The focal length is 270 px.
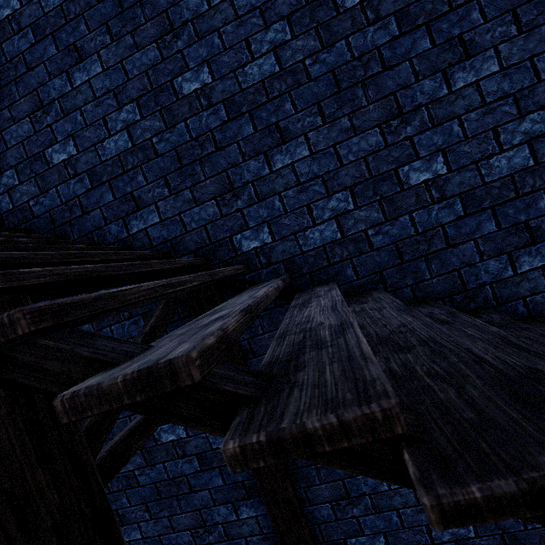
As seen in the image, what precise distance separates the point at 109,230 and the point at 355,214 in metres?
2.34

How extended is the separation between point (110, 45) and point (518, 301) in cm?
417

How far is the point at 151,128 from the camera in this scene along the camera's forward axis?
2.52 m

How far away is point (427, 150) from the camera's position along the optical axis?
2162 mm

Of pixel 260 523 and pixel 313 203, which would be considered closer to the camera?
pixel 313 203

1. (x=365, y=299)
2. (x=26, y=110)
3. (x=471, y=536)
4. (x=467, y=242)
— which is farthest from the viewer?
(x=26, y=110)

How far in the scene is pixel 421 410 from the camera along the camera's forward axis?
69 cm

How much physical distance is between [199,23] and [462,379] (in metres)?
3.17

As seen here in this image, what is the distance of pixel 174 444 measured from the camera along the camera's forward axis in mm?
2754

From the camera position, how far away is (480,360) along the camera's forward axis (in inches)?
31.4

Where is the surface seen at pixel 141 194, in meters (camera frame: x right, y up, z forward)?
(-1.24, 0.74, 2.59)

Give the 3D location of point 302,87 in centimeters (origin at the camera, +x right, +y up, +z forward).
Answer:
(25, 155, 228)

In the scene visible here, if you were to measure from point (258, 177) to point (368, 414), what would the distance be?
223cm

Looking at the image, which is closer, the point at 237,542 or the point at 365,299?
the point at 365,299

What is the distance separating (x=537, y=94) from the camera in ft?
6.60

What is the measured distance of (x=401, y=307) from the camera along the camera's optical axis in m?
1.54

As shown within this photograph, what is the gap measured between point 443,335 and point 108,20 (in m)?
3.65

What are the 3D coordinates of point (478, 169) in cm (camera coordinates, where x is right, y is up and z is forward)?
(160, 80, 212)

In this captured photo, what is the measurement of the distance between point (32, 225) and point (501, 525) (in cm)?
516

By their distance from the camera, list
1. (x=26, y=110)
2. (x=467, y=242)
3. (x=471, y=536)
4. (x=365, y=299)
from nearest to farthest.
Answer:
(x=365, y=299) → (x=467, y=242) → (x=471, y=536) → (x=26, y=110)

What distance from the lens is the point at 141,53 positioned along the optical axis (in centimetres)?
248

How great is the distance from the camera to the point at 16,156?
2.78 metres

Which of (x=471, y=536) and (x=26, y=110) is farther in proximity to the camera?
(x=26, y=110)
